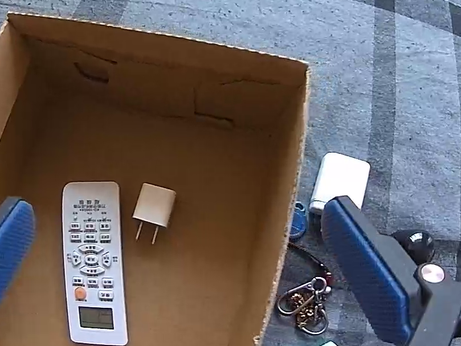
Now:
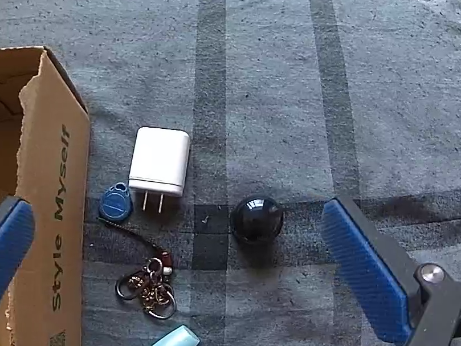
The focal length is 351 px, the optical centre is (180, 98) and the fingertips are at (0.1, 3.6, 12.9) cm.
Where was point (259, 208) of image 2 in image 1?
[419, 241]
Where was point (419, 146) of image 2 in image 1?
out of view
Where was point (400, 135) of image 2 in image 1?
out of view
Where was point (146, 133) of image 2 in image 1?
[336, 159]
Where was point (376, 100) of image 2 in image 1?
out of view
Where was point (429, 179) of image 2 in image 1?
out of view
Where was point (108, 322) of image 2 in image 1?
[263, 336]
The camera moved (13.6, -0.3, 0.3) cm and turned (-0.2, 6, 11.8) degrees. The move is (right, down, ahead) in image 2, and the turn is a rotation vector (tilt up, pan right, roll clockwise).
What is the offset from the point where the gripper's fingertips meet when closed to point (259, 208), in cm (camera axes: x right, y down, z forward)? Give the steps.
Same point in image 1: (419, 241)
Lens distortion: too large to triangulate
Depth by eye ≈ 23.3 cm
Right of the camera ≈ 5.5 cm
Down from the camera ≈ 7.7 cm
From the fingertips = (right, down, depth) − fingertips = (5.5, 7.7, 23.3) − (0.1, 3.6, 12.9) = (5.4, 4.1, 10.4) cm
If I closed now, would that point be between the fingertips? no
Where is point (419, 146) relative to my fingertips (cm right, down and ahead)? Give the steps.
Same point in image 1: out of view, so can't triangulate
Depth by eye ≈ 27.1 cm
Right of the camera ≈ 22.3 cm
Down from the camera ≈ 4.5 cm
From the fingertips = (right, down, depth) − fingertips = (22.3, 4.5, 27.1) − (0.1, 3.6, 12.9) = (22.2, 0.9, 14.2) cm
If I closed now, would that point be between the fingertips? no
